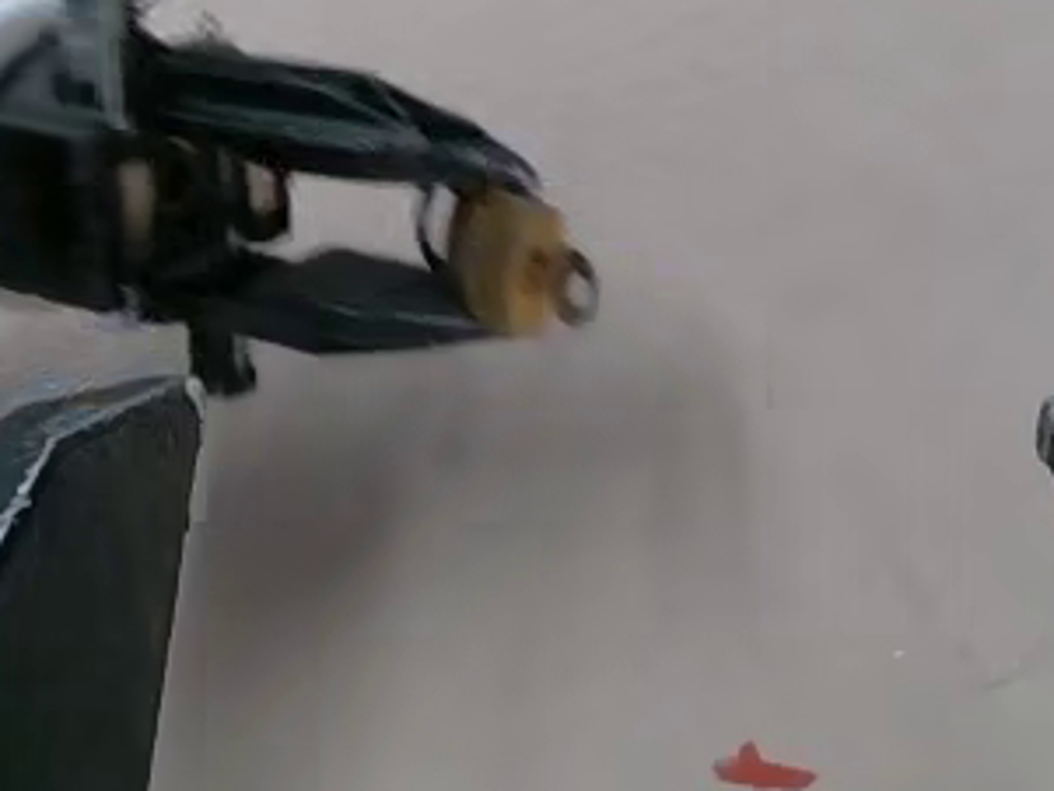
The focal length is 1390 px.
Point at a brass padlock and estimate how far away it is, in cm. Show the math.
Location: (512, 260)
Opposite edges: (473, 192), (552, 324)
Apparent size = √((552 - 473)² + (324 - 192)²) = 154 px
True size ≈ 2.9 cm
Distance = focal length × true size / apparent size = 1390 × 2.9 / 154 = 26.2 cm
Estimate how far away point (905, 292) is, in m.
0.277
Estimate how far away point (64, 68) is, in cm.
24.2
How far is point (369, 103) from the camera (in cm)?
26.0
